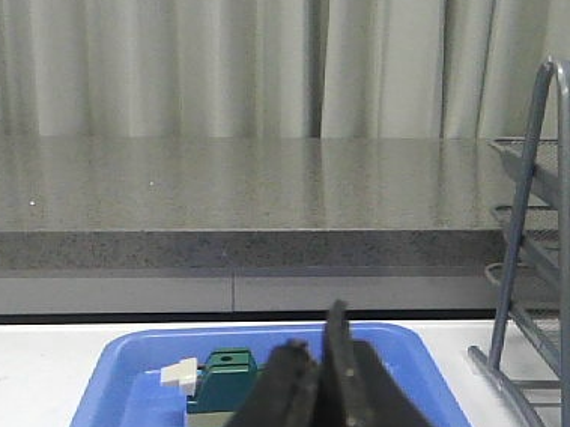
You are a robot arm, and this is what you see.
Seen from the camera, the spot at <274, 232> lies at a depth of 72 cm.
